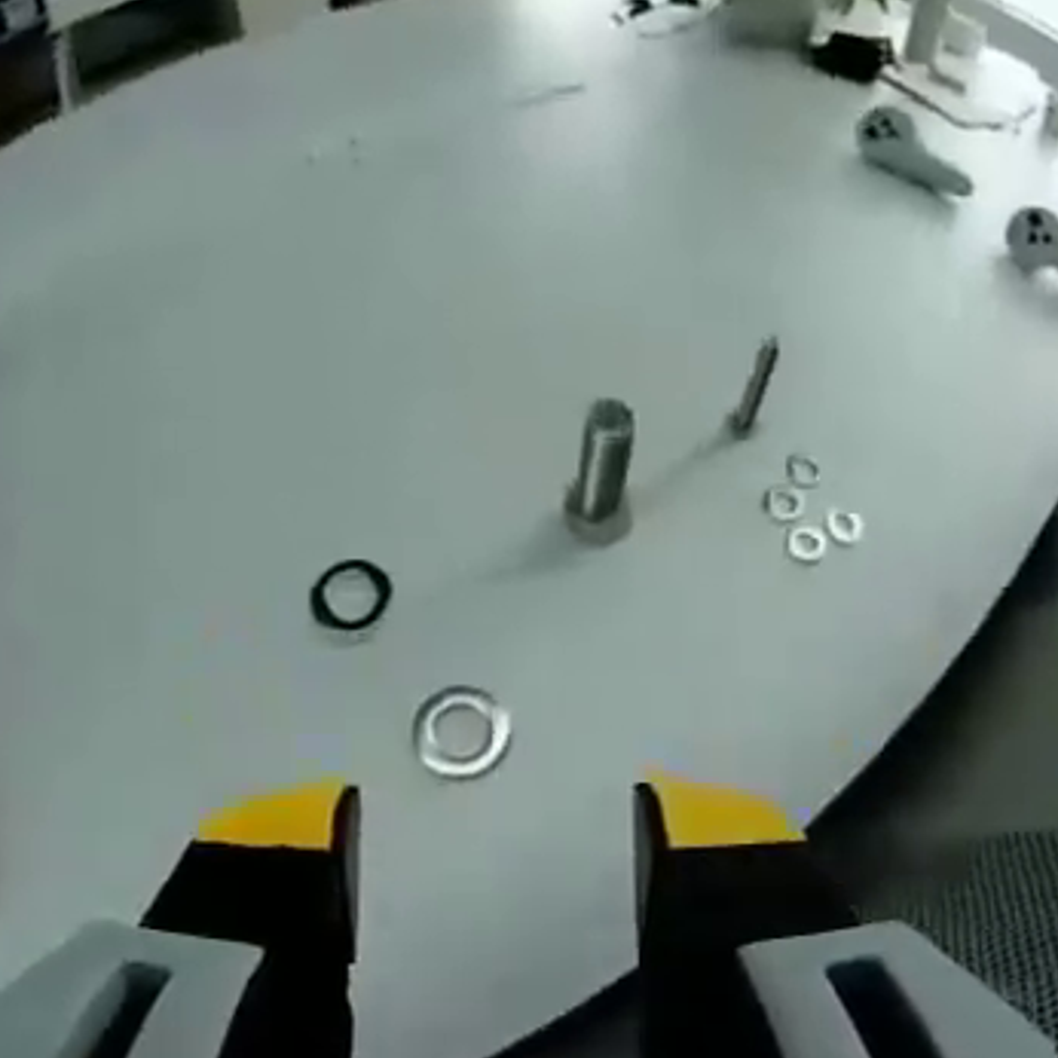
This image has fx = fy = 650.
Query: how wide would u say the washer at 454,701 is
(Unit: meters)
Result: 0.037
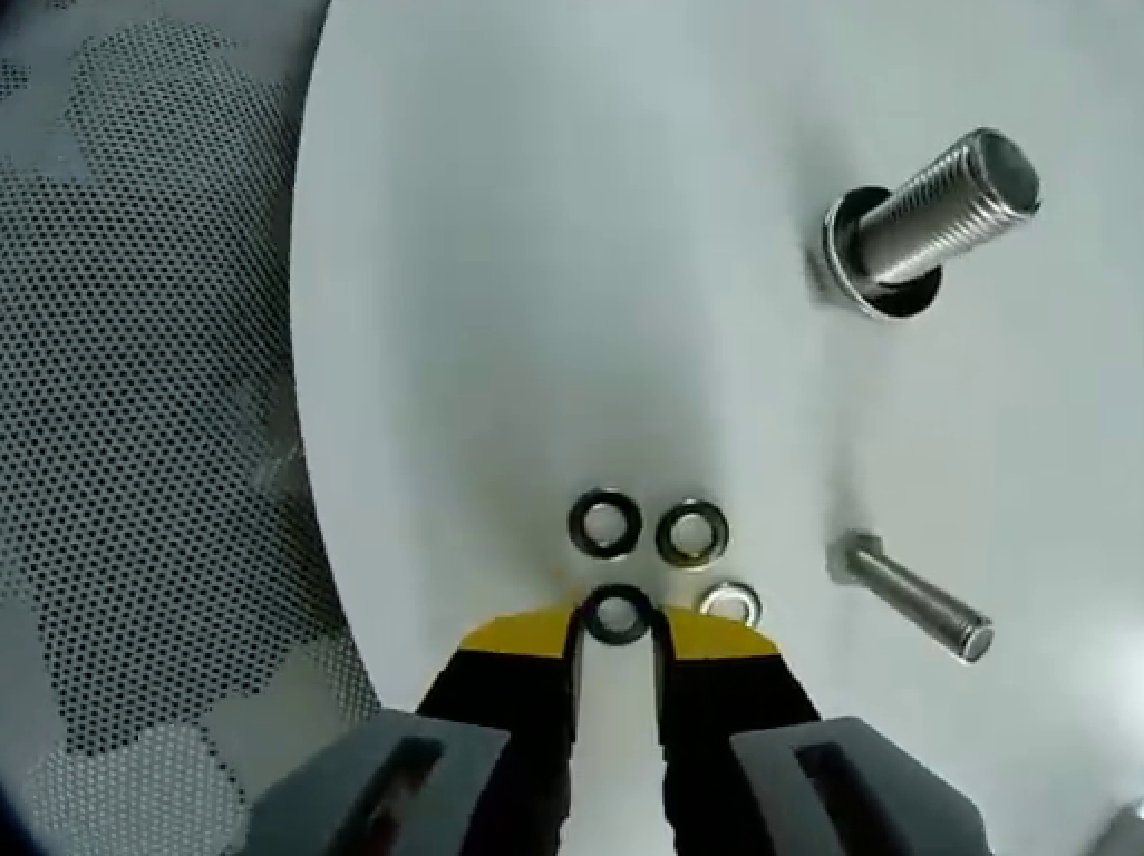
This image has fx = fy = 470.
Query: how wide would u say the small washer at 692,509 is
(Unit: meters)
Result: 0.019
